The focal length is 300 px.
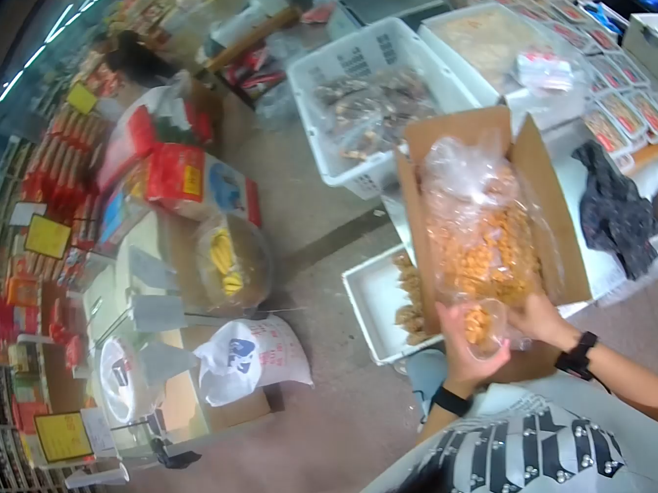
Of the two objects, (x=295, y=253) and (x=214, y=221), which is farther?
(x=295, y=253)

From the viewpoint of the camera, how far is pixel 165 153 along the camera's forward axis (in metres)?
1.338

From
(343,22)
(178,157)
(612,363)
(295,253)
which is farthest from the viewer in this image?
(295,253)

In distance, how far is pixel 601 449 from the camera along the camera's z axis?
4.95 inches

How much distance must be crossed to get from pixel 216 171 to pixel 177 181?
30.2cm

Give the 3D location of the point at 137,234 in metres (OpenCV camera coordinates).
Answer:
(-0.934, -0.080, 1.254)

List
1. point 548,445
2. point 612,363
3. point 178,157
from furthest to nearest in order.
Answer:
point 178,157
point 612,363
point 548,445

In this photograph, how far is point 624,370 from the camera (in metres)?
0.217

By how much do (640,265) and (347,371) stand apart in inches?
53.12

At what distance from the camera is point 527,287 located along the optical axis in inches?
18.84

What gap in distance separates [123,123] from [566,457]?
205.4 cm

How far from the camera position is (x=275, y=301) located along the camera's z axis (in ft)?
5.552

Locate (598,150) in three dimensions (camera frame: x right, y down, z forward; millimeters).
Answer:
(614, -253, 476)

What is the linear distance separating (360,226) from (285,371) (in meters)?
0.813

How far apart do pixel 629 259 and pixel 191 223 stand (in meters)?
1.681

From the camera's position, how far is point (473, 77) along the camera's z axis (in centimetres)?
53.5

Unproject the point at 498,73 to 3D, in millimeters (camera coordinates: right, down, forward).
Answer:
(371, -421, 541)

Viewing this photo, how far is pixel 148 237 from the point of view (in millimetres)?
1283

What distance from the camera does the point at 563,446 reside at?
0.500 ft

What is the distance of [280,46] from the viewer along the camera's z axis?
1.439 m

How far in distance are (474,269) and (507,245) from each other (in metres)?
0.085

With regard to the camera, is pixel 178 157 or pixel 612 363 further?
pixel 178 157

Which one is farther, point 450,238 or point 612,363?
point 450,238
